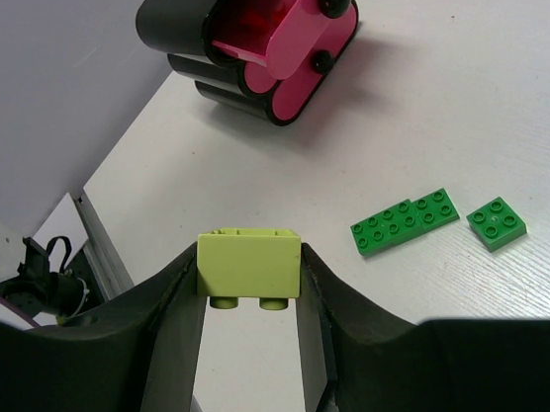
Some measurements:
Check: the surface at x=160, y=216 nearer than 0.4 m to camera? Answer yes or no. No.
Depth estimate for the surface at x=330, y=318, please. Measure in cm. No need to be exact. 8 cm.
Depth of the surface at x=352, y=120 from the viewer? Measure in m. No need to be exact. 0.48 m.
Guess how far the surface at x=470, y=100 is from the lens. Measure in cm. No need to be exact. 40 cm.
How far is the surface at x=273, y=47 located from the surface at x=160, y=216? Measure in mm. 339 mm.
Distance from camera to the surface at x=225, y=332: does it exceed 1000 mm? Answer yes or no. No.
